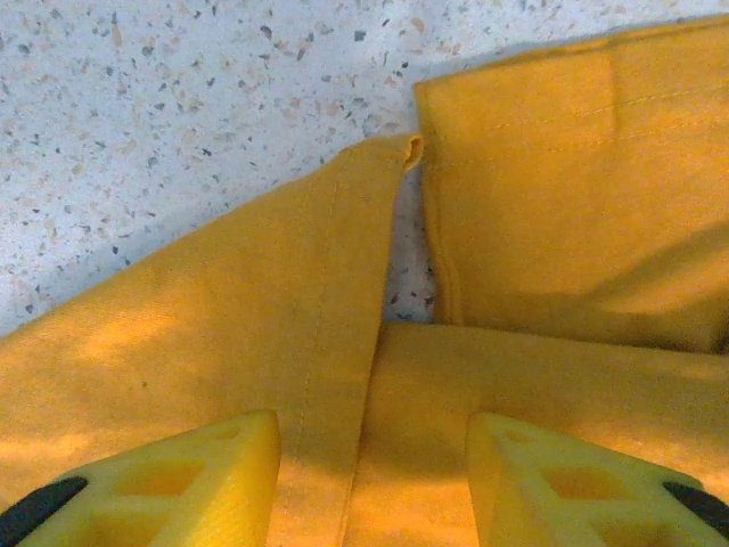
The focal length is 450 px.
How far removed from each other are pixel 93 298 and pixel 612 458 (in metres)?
0.118

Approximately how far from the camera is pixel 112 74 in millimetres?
127

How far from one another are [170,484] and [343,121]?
0.090 metres

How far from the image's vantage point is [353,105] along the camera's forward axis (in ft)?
0.376

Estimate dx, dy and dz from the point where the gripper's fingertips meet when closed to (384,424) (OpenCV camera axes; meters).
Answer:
(0.003, 0.000, 0.007)

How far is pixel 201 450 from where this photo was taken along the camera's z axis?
7.2cm

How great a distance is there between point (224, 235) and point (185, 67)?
53mm

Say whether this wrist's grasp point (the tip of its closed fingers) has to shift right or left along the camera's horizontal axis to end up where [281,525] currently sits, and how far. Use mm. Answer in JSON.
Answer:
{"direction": "left", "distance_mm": 21}

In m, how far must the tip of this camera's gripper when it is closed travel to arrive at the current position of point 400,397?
0.012

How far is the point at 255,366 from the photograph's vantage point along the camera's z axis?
0.106 m

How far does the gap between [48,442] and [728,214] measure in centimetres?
17.6

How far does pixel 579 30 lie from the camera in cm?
10.3

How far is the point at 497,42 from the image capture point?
0.107m

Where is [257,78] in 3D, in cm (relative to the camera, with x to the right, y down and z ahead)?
(-2.9, -5.2, 11.9)

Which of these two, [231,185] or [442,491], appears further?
[231,185]

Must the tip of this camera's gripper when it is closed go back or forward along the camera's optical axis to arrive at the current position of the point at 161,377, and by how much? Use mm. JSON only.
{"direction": "forward", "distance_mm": 18}

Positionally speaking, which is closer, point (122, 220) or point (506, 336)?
point (506, 336)

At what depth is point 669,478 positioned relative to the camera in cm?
6.3

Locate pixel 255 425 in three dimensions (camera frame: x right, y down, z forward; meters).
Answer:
(-0.020, 0.028, 0.081)

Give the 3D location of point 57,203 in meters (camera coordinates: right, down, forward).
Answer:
(-0.093, -0.021, 0.133)

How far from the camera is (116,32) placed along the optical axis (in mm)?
125

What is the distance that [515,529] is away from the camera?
64mm

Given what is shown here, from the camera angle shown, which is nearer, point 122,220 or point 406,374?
point 406,374

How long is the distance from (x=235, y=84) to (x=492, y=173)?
7.3 cm

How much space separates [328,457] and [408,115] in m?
0.084
